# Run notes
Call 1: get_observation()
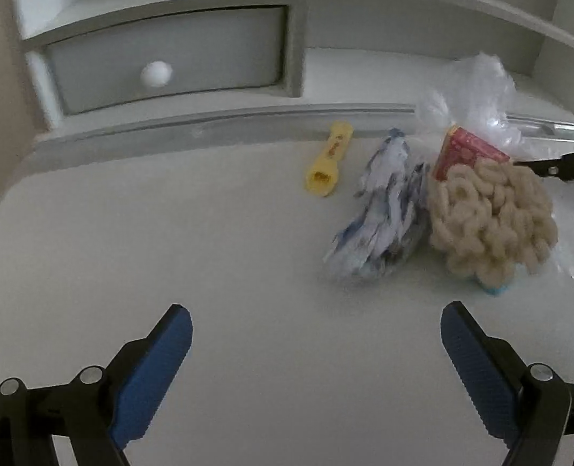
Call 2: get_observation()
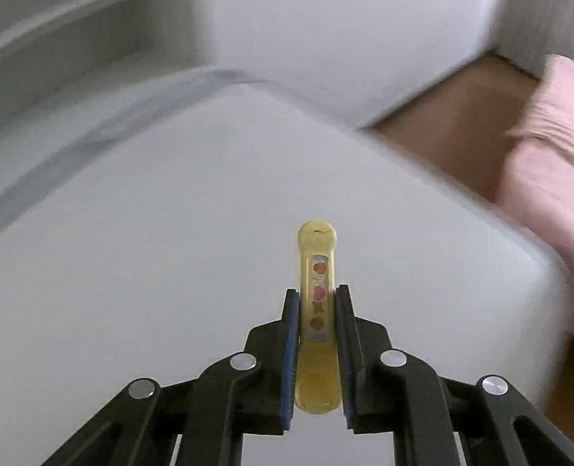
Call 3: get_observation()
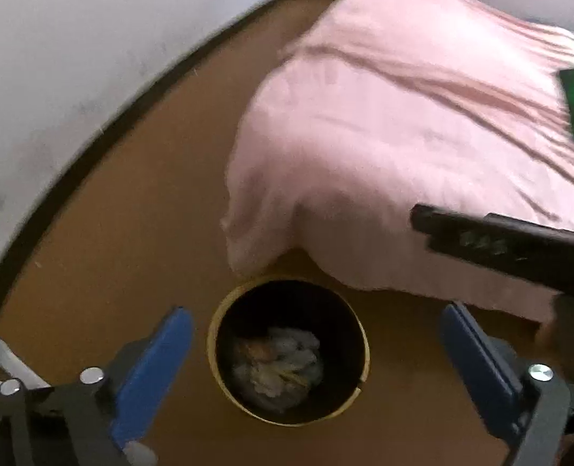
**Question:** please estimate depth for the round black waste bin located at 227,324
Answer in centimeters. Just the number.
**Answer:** 51.3

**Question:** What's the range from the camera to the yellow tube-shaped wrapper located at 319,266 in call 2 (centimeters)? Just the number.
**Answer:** 12.2

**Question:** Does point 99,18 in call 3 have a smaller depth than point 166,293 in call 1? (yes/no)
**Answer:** no

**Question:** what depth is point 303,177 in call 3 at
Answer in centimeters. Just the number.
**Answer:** 41.7

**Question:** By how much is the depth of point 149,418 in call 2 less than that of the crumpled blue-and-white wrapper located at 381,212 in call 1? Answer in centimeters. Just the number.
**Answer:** 10.4

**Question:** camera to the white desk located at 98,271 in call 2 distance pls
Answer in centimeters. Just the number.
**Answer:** 19.9

